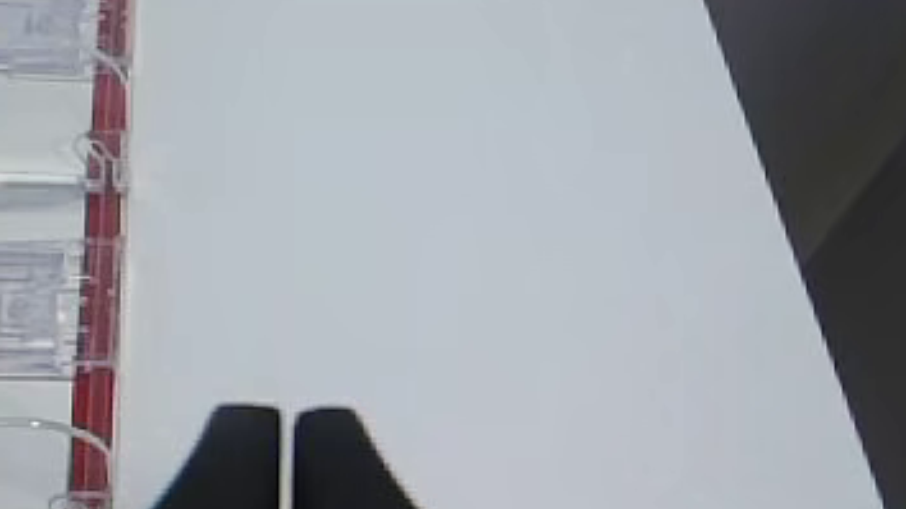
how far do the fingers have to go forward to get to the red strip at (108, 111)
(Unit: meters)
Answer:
approx. 0.258 m
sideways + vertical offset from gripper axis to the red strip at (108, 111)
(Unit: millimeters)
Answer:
left by 56 mm; down by 42 mm
